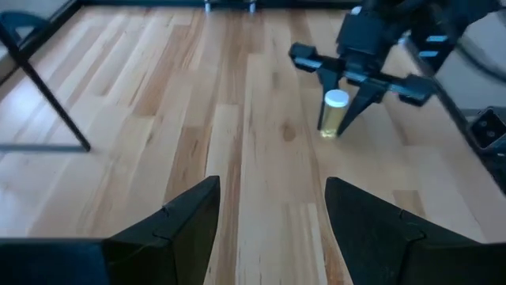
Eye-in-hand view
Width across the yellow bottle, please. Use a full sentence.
The real width of the yellow bottle is roughly 2.5 cm.
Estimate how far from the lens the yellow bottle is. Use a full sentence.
Relative to the camera, the yellow bottle sits at a depth of 31.9 cm.
